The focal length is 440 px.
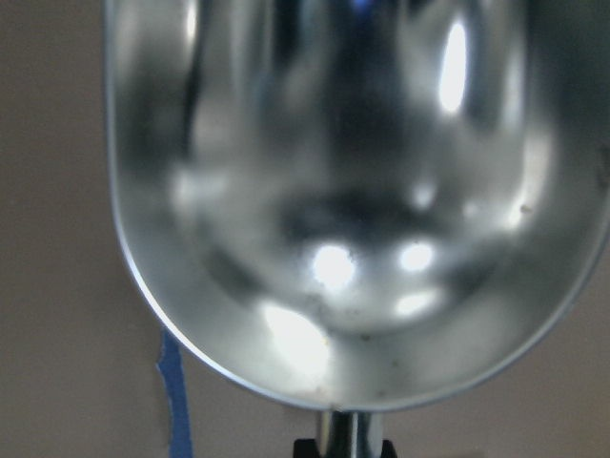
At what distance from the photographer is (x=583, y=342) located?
0.616 feet

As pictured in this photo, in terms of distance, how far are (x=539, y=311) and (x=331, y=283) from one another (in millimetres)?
52

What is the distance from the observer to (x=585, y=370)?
0.194 meters

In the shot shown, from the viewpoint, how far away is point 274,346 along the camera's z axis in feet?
0.345

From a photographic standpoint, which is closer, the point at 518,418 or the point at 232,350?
the point at 232,350

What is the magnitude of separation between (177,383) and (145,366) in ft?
0.047

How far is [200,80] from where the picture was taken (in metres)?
0.110

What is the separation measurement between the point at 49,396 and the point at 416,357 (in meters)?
0.146

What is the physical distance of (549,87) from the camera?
4.43 inches

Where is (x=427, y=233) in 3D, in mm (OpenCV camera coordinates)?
(33, 2, 119)

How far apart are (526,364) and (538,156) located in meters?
0.112

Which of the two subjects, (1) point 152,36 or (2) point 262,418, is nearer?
(1) point 152,36

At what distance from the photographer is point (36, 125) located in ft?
0.438

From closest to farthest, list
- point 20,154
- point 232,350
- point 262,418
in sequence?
1. point 232,350
2. point 20,154
3. point 262,418

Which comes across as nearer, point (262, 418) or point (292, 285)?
point (292, 285)

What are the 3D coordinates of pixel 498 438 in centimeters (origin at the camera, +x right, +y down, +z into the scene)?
(8.9, 9.7, 20.3)

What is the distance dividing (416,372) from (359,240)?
0.118ft

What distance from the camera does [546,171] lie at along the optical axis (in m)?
0.114

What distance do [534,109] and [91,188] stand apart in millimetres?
132

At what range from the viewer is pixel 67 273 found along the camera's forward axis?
0.499 feet

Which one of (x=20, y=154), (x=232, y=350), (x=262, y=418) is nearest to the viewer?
(x=232, y=350)

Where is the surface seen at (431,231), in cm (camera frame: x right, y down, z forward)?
(3.4, 0.1, 11.9)

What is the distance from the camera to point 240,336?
0.104 m
